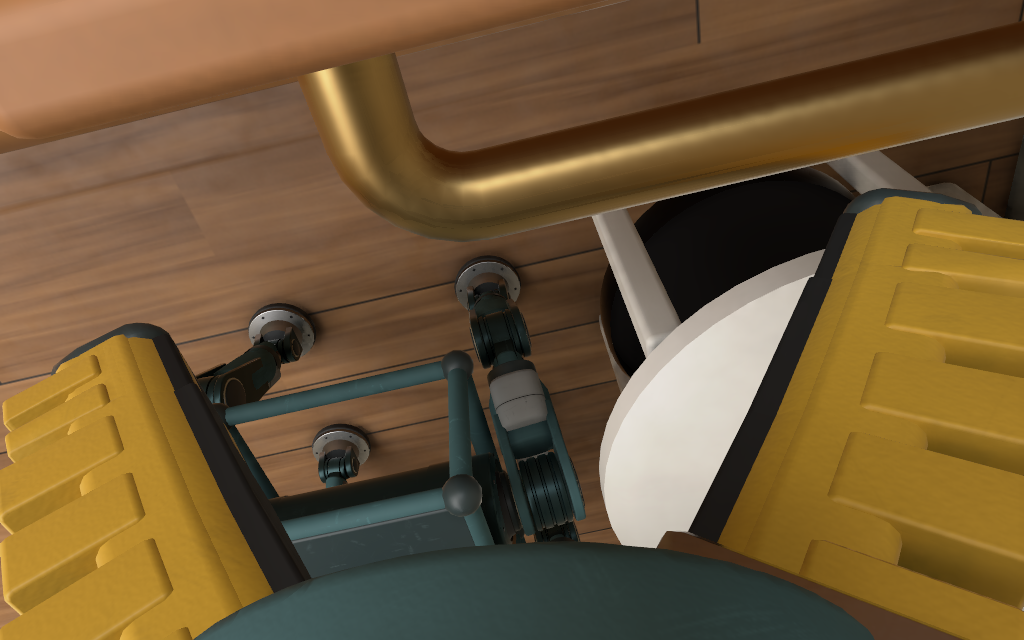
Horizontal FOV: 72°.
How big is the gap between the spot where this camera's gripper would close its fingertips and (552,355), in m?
1.03

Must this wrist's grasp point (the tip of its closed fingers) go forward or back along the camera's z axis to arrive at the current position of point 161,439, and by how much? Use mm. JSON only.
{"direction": "back", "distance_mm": 30}

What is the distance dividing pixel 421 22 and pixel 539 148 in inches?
1.22

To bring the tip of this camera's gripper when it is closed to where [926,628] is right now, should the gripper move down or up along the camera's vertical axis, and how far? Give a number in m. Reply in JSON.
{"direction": "down", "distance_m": 0.019}

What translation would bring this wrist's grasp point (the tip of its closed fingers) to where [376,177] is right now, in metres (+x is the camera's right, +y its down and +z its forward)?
(-0.016, -0.021, -0.032)

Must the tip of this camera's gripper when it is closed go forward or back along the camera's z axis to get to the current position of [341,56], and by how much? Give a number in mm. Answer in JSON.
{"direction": "back", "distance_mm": 55}

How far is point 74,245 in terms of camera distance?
961mm

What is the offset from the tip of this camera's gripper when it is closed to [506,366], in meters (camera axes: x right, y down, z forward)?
(-0.005, 0.047, 0.656)

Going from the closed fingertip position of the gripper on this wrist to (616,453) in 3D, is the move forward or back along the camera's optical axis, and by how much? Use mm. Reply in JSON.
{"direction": "forward", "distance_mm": 493}

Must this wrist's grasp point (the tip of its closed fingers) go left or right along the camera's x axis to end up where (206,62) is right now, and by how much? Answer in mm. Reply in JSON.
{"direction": "left", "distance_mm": 26}

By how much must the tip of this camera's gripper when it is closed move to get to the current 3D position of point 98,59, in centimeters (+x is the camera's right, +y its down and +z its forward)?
(-3.5, -2.6, -5.7)

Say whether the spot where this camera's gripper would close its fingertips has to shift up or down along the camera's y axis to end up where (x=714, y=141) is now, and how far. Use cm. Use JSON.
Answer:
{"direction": "up", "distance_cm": 2.6}

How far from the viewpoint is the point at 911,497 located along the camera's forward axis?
0.202ft

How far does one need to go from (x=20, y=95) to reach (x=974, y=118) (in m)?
0.11

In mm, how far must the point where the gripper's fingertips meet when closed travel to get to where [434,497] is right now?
499

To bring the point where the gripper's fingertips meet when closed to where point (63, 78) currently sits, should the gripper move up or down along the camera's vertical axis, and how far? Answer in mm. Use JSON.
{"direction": "up", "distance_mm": 25}

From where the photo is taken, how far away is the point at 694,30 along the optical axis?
2.839ft

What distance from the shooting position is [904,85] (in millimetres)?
87

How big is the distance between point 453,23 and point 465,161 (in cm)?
2.9

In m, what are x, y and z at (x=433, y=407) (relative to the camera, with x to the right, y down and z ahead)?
(-0.132, 0.148, 1.189)
